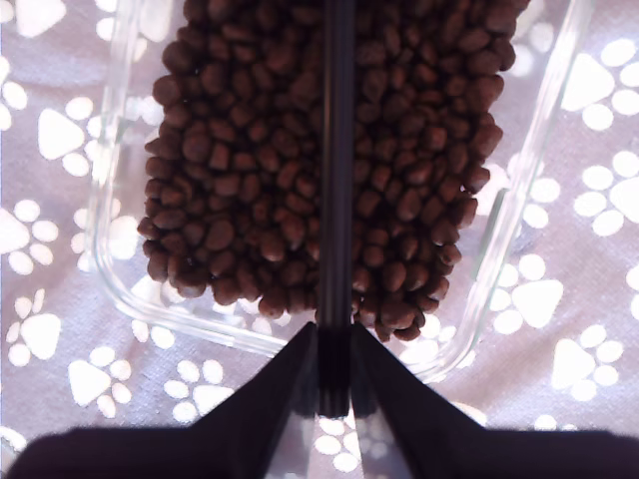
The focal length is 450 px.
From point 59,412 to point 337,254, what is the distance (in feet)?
0.569

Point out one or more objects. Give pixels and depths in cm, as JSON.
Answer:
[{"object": "cat food", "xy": [251, 150], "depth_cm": 14.3}]

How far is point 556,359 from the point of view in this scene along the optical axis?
19.3 cm

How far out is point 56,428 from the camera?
0.213 m

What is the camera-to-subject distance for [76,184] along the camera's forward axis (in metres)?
0.190

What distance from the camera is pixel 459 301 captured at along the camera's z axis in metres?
0.191

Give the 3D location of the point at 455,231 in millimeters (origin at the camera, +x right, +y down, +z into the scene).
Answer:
(40, -3, 139)

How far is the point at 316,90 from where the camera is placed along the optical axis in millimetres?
137

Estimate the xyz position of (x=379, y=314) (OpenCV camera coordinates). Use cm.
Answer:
(1.7, 2.3, 14.4)

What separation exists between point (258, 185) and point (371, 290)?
0.163ft

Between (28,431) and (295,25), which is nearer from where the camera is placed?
(295,25)

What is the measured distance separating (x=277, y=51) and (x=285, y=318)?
110 mm

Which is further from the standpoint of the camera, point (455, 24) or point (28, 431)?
point (28, 431)

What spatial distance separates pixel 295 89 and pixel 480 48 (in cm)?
5.7

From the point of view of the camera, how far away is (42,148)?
7.41 inches

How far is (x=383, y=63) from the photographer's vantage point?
137 mm

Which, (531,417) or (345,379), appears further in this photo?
(531,417)

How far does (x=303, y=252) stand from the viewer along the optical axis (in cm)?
14.7
